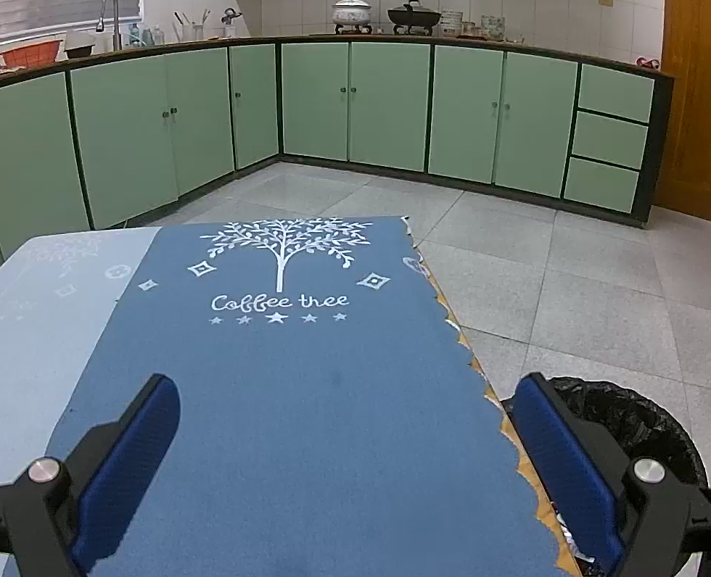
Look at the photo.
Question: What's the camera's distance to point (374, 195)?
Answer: 219.2 cm

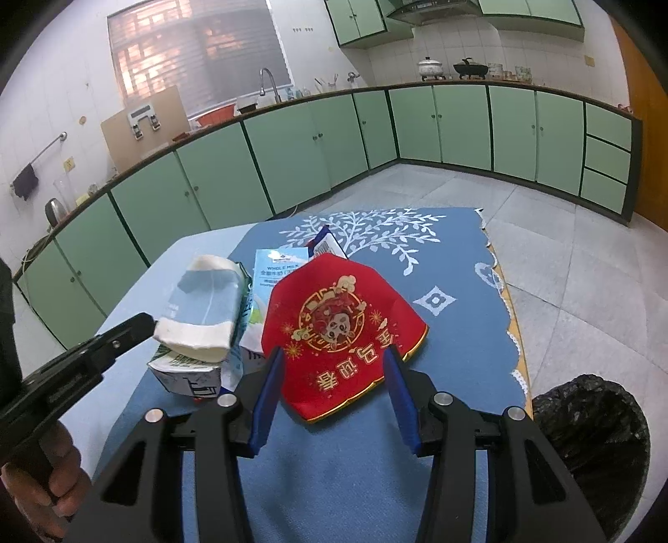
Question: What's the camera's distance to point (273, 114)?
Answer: 134.2 cm

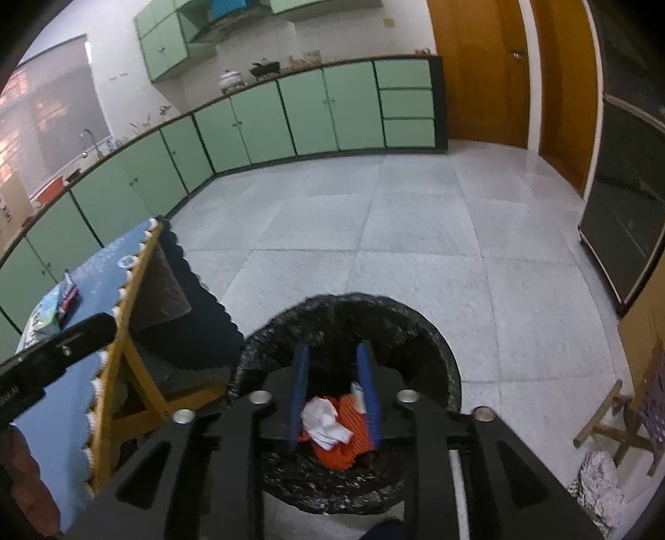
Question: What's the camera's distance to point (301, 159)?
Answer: 197.1 cm

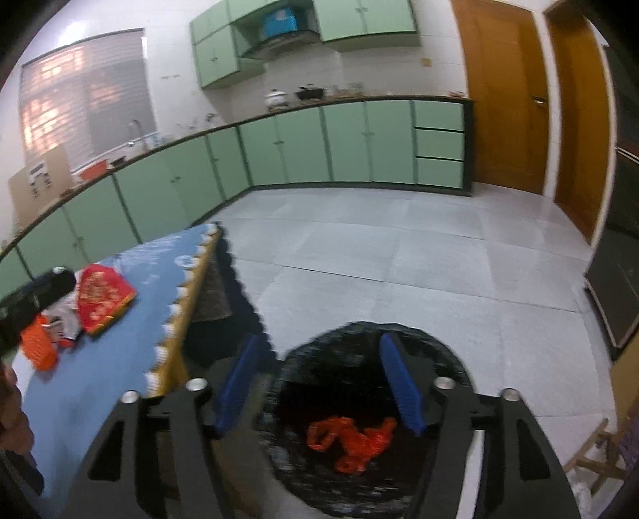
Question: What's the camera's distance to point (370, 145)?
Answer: 175.8 cm

